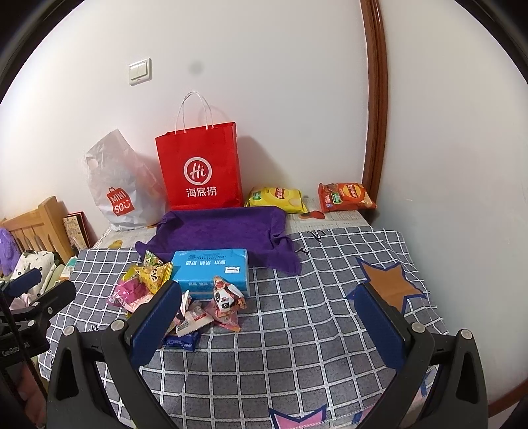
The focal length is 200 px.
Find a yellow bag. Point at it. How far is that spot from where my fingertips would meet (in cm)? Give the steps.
Where the fingertips would meet: pixel (269, 280), depth ≈ 12.9 cm
Yellow bag: pixel (288, 200), depth ≈ 62.6 cm
Forward = object depth - fingertip depth = 62.6 - 12.9 = 49.7 cm
Right of the fingertips ≈ 6.4 cm
Down from the fingertips ≈ -11.1 cm
Total distance = √(forward² + right² + down²) = √(49.7² + 6.4² + (-11.1)²) = 51.3 cm
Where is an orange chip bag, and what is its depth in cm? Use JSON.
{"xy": [336, 197], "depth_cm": 63.5}
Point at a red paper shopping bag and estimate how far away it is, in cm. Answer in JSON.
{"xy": [198, 160], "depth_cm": 51.8}
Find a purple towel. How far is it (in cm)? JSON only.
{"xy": [255, 230], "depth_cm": 54.5}
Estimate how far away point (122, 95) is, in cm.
46.4
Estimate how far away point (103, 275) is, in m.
0.390
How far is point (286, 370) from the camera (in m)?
0.245
